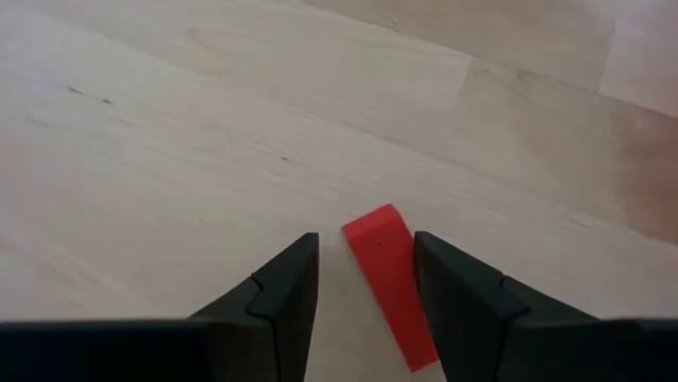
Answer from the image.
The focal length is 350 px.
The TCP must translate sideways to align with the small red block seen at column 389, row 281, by 6 millimetres right.
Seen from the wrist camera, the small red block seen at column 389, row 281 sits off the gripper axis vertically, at 12 millimetres down.
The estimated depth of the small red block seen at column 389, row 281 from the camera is 112 millimetres.
